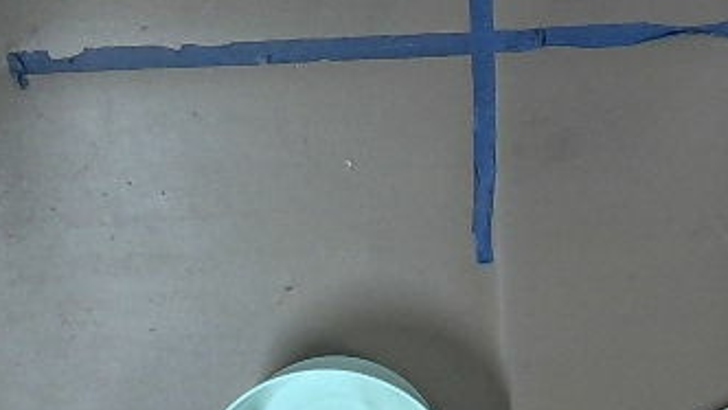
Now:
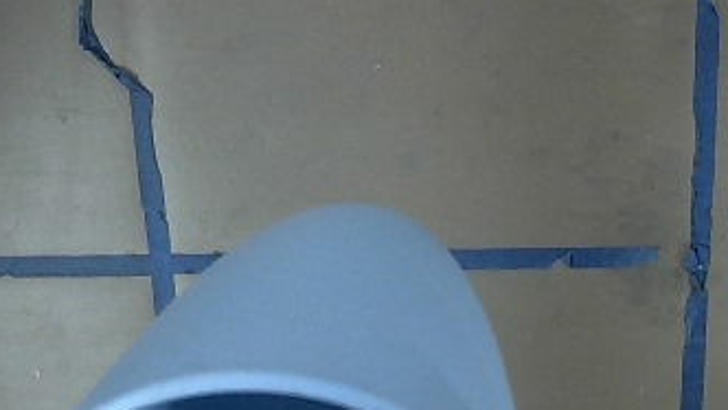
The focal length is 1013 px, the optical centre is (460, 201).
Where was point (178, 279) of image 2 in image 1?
[499, 58]
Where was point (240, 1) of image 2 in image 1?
out of view
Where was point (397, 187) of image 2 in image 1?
out of view
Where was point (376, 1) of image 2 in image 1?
out of view
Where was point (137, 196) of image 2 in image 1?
out of view
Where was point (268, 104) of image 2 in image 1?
out of view
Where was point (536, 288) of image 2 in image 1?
out of view
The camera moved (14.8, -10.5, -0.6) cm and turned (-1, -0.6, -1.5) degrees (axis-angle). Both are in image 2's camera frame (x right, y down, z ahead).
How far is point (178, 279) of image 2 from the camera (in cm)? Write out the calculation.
In image 1: (499, 58)
Lens distortion: small
Corrected for the turn = (499, 58) rotated by (1, 0.6, 1.5) degrees = (514, 41)
Disparity in x = 514 − 178 = 336 px
Pixels from centre = 514 − 460 = 54 px
Depth = (focal length × move right − pixels from centre × move ahead) / disparity = (1013 × 14.8 − 54 × (-0.6)) / 336 = (14992.4 − (-32.4)) / 336 = 15024.8 / 336 = 44.7 cm
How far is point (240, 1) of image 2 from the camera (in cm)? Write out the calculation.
In image 1: out of view, so can't triangulate
Depth by eye ≈ 41.7 cm
